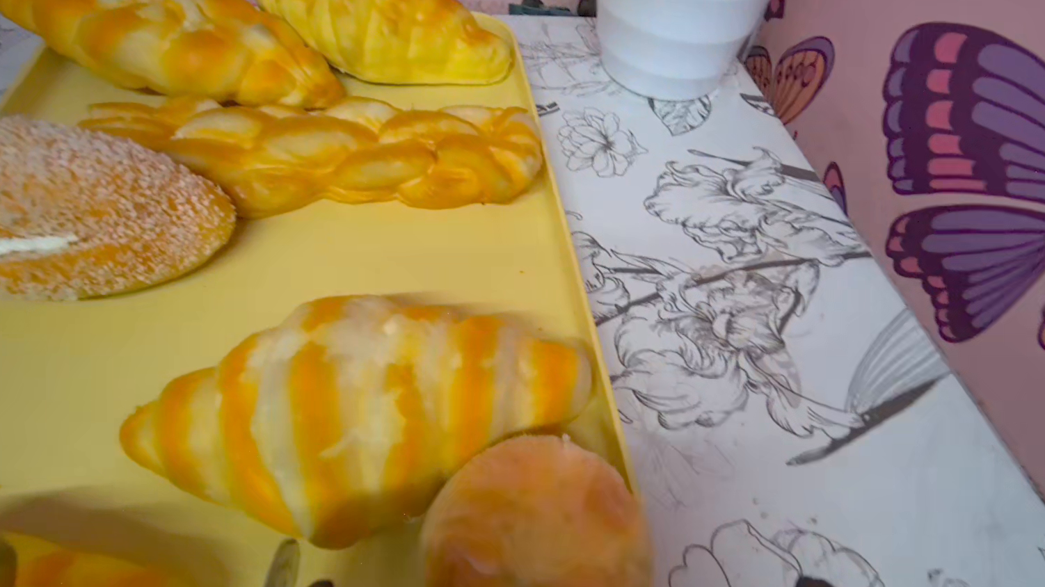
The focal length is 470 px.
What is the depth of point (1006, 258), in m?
0.250
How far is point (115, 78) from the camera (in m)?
0.249
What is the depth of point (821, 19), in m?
0.354
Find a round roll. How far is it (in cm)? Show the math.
Location: (536, 563)
Endpoints: (423, 574), (651, 548)
Apparent size = √((651 - 423)² + (574 - 548)²) = 229 px
True size ≈ 6.5 cm
Depth = focal length · true size / apparent size = 470 · 6.5 / 229 = 13.3 cm
